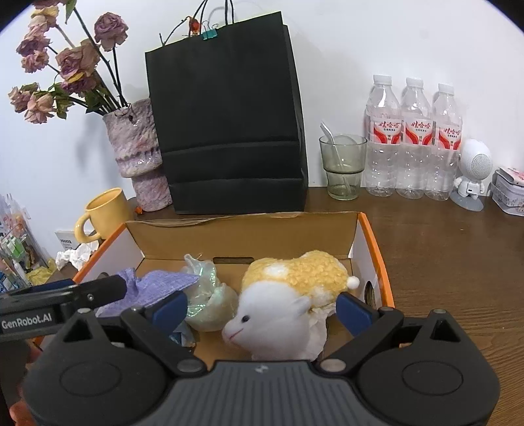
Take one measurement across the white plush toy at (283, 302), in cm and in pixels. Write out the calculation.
Physical size ≈ 8.7 cm
Edge pixels: (242, 279), (325, 326)
Size in the image = sqrt((325 - 242)^2 + (326 - 279)^2) = 95 px
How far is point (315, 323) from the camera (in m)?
0.196
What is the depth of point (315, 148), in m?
0.452
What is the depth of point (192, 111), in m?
0.353
